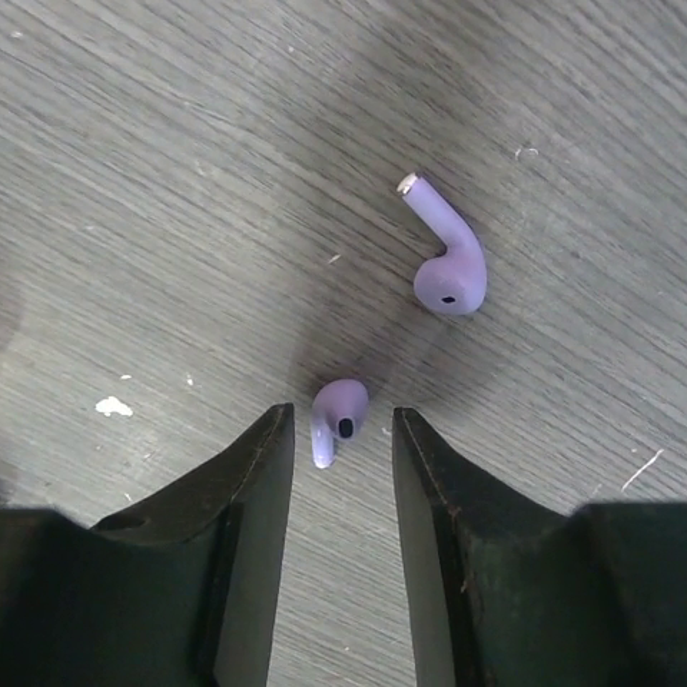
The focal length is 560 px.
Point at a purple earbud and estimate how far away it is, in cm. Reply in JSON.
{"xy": [339, 404], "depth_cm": 14.5}
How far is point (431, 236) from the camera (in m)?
0.129
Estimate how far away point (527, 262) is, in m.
0.129
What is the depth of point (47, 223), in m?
0.135
